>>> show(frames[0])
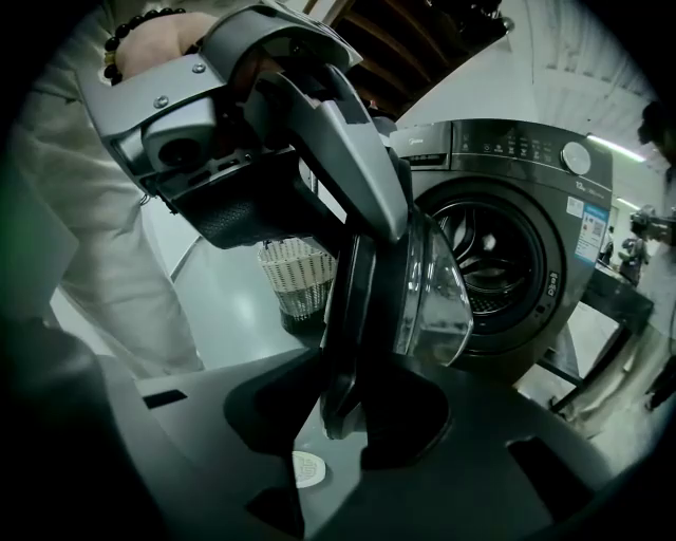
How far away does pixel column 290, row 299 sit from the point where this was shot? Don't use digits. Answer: Sixty-nine centimetres.
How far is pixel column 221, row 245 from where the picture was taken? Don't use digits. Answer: Ten centimetres.
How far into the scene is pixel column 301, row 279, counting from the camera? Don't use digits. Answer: Sixty-six centimetres.
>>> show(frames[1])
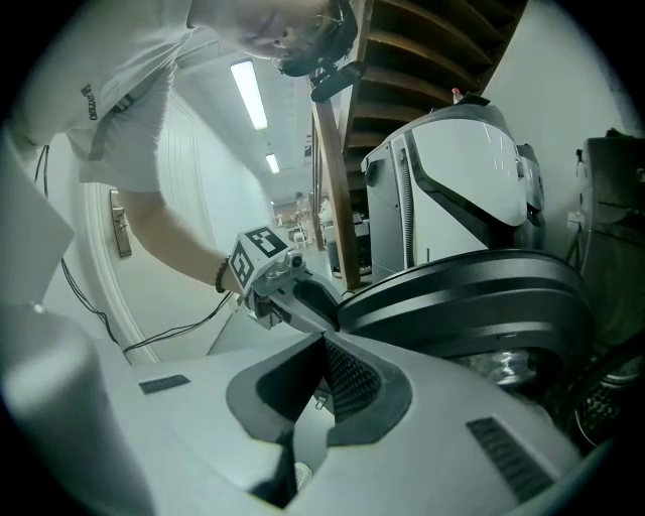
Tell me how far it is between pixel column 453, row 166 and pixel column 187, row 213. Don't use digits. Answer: One hundred sixty-three centimetres.
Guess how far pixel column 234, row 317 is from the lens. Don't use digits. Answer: One hundred fifty-four centimetres.
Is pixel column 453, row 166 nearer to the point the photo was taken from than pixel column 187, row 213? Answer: Yes.
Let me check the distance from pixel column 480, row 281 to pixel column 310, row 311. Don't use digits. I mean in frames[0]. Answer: Eighty-eight centimetres.
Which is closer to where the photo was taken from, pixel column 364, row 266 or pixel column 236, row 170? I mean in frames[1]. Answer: Pixel column 364, row 266.
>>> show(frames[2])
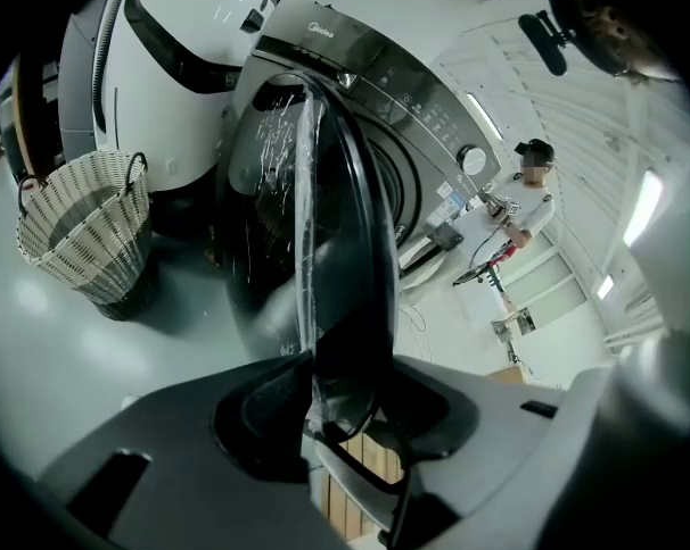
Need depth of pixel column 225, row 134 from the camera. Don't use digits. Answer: Fifty-two centimetres.
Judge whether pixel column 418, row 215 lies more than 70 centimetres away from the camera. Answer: No.
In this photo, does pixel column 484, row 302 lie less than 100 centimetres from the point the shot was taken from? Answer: No.
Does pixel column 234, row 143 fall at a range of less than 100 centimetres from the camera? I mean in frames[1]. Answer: No.
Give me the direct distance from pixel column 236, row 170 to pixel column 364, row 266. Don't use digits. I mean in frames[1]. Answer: Two hundred thirty-three centimetres.
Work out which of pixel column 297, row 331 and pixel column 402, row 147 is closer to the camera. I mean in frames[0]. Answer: Pixel column 402, row 147.
